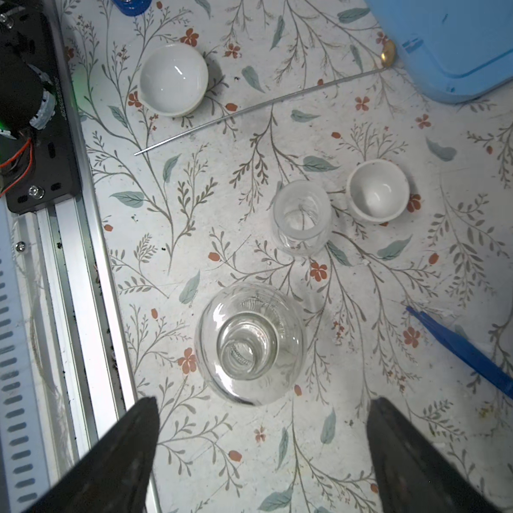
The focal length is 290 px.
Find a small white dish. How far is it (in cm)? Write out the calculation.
Pixel: (174, 68)
Endpoints: (171, 116), (176, 43)
Size in pixels = sqrt((176 - 171)**2 + (116 - 43)**2) = 73 px
Physical size ~ 6.2 cm
Distance from the camera = focal length * physical size / size in pixels = 290 * 6.2 / 73 = 24.6 cm
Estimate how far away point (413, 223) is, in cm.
24.2
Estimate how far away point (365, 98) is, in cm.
25.9
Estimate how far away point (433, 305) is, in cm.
23.3
